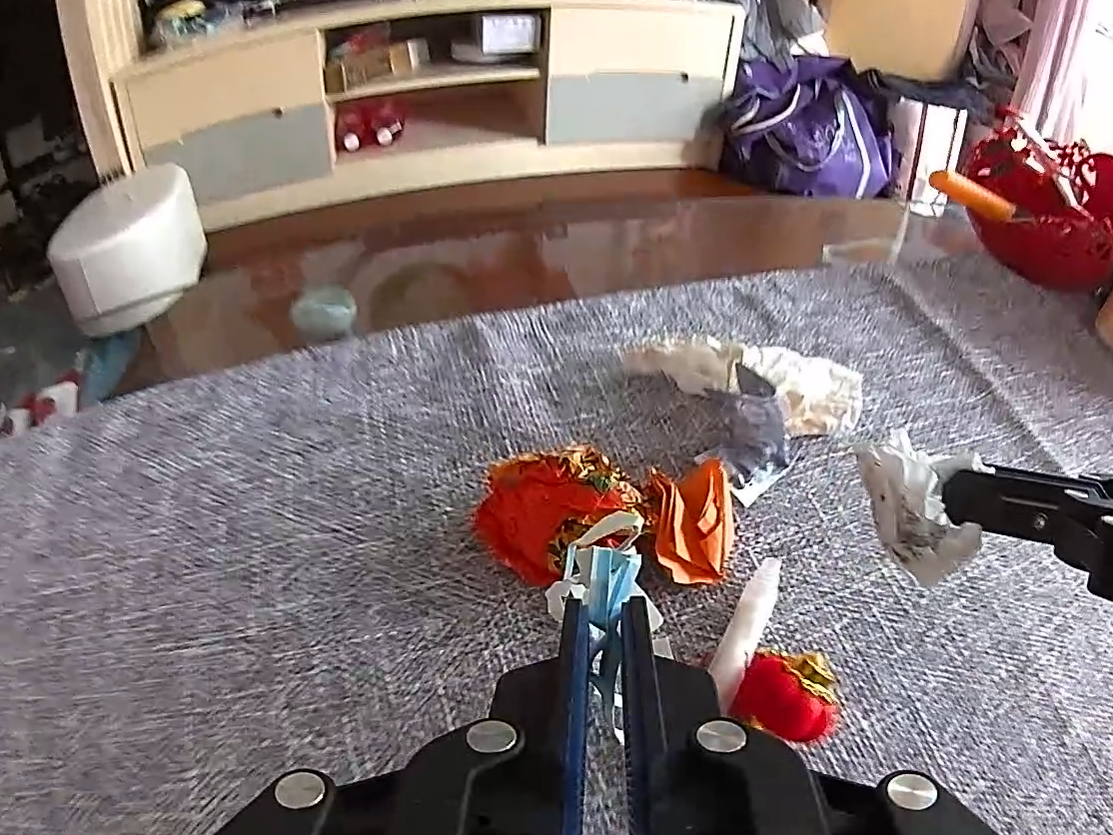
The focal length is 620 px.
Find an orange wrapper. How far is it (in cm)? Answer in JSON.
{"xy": [692, 546], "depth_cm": 23.4}
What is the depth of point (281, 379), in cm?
30.5
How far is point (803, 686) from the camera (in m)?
0.189
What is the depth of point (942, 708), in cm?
21.2
